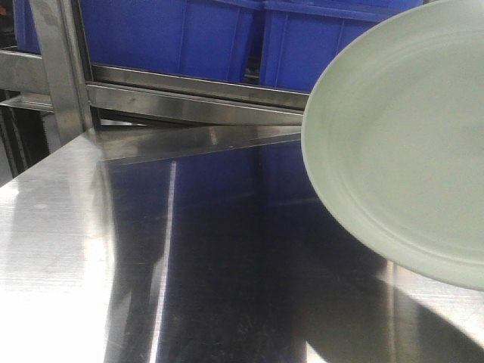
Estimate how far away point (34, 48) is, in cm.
73.1
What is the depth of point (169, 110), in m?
0.660
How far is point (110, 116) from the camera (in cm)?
74.9
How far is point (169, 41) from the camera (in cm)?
73.9
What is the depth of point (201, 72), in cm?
76.9
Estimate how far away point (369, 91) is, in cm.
30.8
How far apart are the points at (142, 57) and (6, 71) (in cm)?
25.0
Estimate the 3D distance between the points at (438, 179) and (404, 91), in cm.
8.4
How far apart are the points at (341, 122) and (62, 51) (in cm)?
52.9
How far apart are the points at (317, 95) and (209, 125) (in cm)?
39.8
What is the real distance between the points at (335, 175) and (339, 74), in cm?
9.0
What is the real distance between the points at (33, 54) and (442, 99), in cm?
74.4
